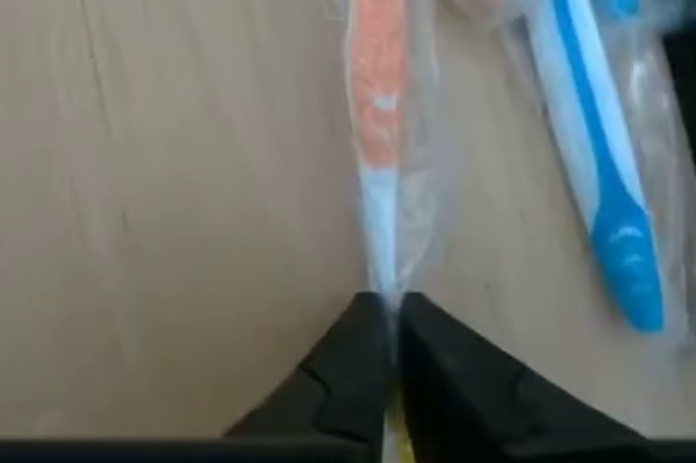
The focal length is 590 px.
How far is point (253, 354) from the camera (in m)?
0.10
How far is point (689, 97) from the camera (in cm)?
11.9
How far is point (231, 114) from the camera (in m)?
0.10
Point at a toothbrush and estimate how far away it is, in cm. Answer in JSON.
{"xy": [588, 123], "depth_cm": 11.2}
